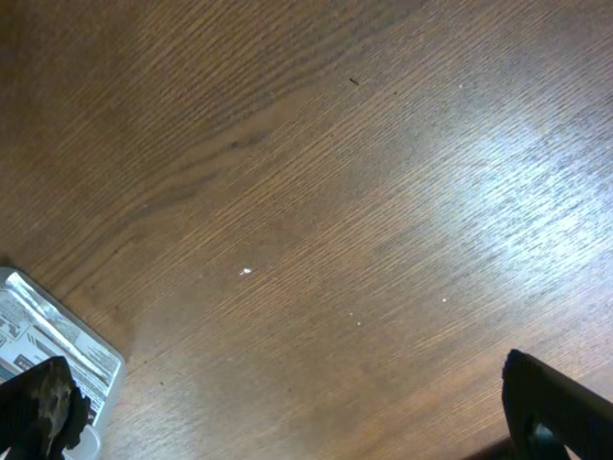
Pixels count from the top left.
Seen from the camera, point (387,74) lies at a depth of 22.6 centimetres.
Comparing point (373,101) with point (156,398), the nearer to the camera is point (373,101).
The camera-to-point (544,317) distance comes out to 30.1 centimetres.
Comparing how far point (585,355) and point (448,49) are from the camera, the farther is point (585,355).
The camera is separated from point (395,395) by 32.0 centimetres.
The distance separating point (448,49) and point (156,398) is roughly 30.2 centimetres.
